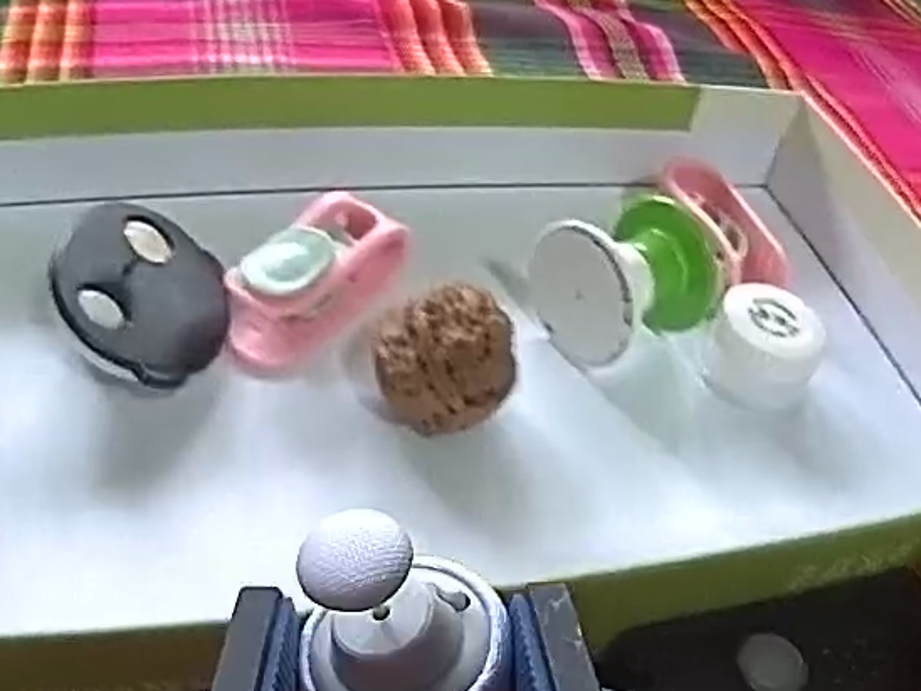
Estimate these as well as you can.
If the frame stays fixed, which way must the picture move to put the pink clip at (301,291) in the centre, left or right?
right

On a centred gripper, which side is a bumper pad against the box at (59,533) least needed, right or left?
right

